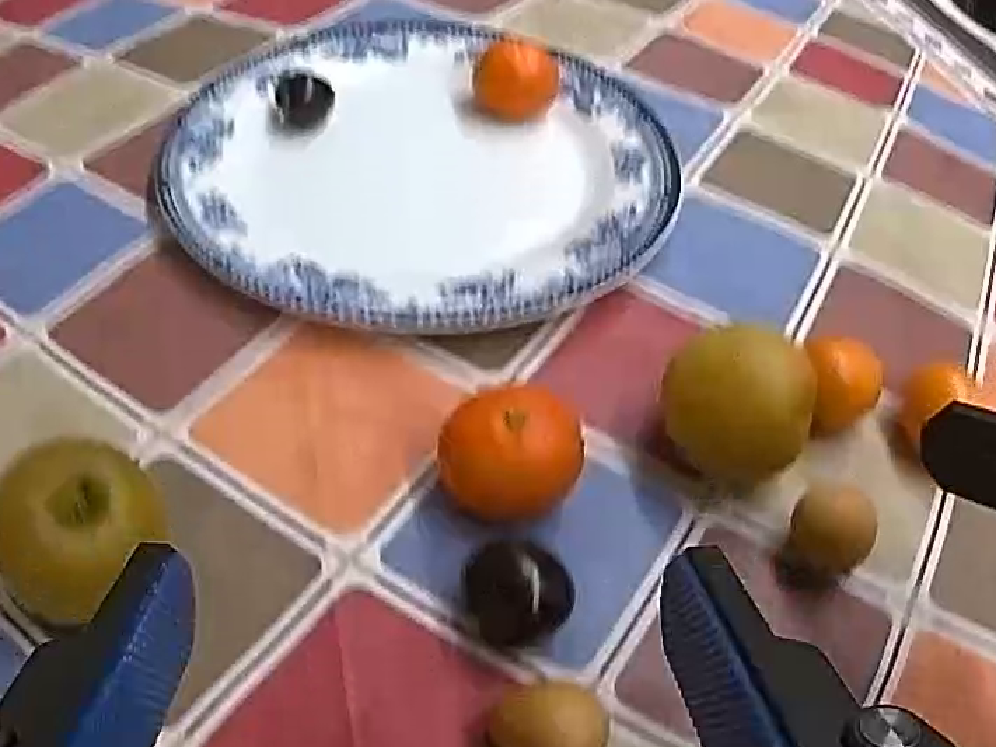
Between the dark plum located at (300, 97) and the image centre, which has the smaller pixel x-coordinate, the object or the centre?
The object
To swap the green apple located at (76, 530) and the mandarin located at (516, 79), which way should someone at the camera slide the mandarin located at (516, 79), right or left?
Left
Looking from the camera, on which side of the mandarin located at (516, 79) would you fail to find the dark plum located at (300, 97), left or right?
Right
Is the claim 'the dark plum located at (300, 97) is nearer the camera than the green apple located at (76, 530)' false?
Yes
